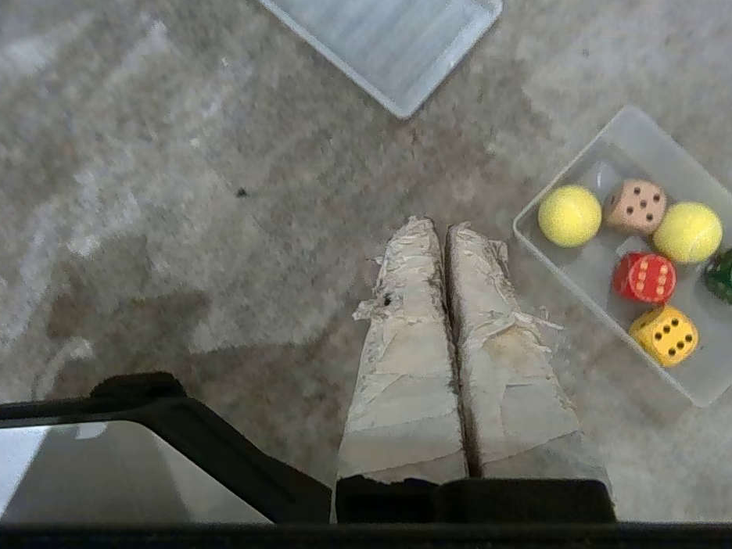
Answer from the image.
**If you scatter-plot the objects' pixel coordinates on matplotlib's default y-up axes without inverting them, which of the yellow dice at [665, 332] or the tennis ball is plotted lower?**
the tennis ball

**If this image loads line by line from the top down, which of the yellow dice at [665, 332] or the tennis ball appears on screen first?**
the tennis ball

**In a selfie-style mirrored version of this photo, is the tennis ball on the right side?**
no

